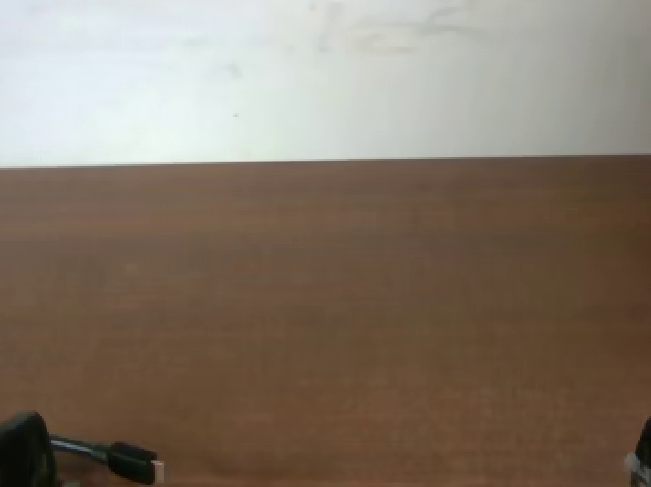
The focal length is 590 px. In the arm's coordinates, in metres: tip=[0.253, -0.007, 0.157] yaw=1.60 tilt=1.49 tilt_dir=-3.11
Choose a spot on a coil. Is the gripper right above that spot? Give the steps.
Coil: at (134, 462)
Where the gripper would land: below the picture
Gap right in the picture ≈ -0.106 m
Gap up in the picture ≈ 0.131 m
Picture right, in the arm's axes = (cos(yaw), sin(yaw)) = (cos(1.60), sin(1.60)) = (-0.029, 1.000)
Picture up, in the arm's axes = (-sin(yaw), cos(yaw)) = (-1.000, -0.029)
Move = gap right * picture right + gap up * picture up = -0.106 * (-0.029, 1.000) + 0.131 * (-1.000, -0.029) = (-0.128, -0.110) m
New position = tip + move = (0.253, -0.007) + (-0.128, -0.110) = (0.125, -0.117) m
Length of the move = sqrt((-0.128)^2 + (-0.110)^2) = 0.169 m
Lined up (within 0.02 m)? 0.169 >= 0.02, so no
